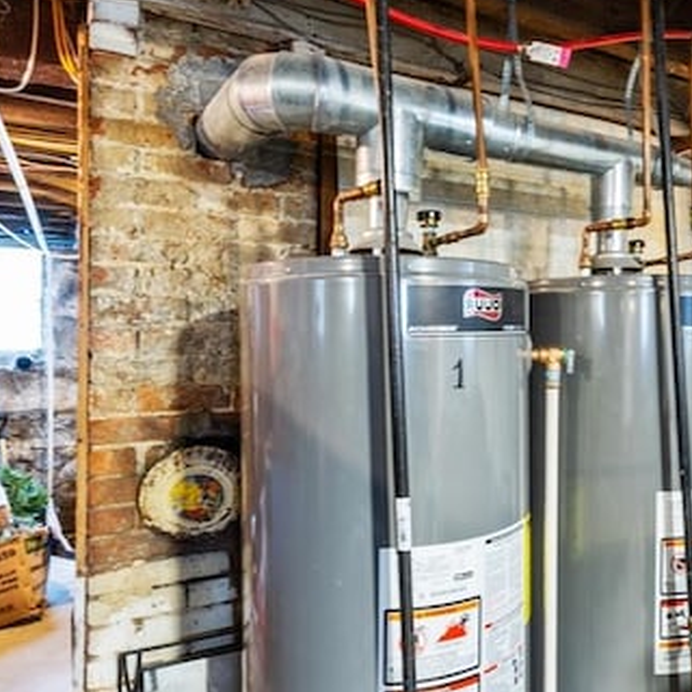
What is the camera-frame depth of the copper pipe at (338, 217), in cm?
124.0
